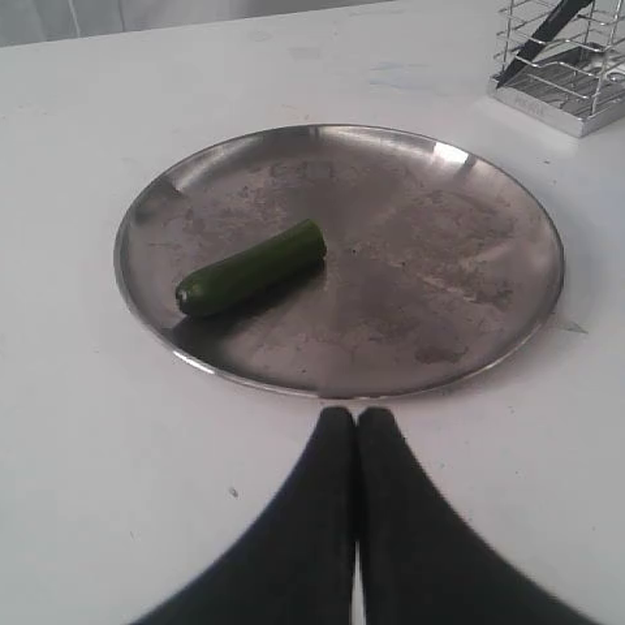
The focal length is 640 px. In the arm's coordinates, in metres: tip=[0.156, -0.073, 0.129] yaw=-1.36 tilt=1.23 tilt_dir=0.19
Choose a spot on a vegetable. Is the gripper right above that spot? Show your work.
Vegetable: at (253, 266)
Spot straight below the gripper: below the image
Gap right in the image: about -0.045 m
Gap up in the image: about 0.198 m
Image right, in the arm's axes = (cos(yaw), sin(yaw)) = (cos(-1.36), sin(-1.36)) = (0.209, -0.978)
Image up, in the arm's axes = (-sin(yaw), cos(yaw)) = (0.978, 0.209)
Move = gap right * image right + gap up * image up = -0.045 * (0.209, -0.978) + 0.198 * (0.978, 0.209) = (0.184, 0.085) m
Target = tip + move = (0.156, -0.073) + (0.184, 0.085) = (0.340, 0.012) m
Distance to move = sqrt(0.184^2 + 0.085^2) = 0.203 m
Lined up (within 0.02 m)? 0.203 >= 0.02, so no
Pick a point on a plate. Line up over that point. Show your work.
Plate: at (453, 261)
Spot straight below the gripper: below the image
Gap right in the image: about 0.071 m
Gap up in the image: about 0.230 m
Image right, in the arm's axes = (cos(yaw), sin(yaw)) = (cos(-1.36), sin(-1.36)) = (0.209, -0.978)
Image up, in the arm's axes = (-sin(yaw), cos(yaw)) = (0.978, 0.209)
Move = gap right * image right + gap up * image up = 0.071 * (0.209, -0.978) + 0.230 * (0.978, 0.209) = (0.240, -0.021) m
Target = tip + move = (0.156, -0.073) + (0.240, -0.021) = (0.396, -0.094) m
Distance to move = sqrt(0.240^2 + (-0.021)^2) = 0.241 m
Already lined up (within 0.02 m)? 0.241 >= 0.02, so no
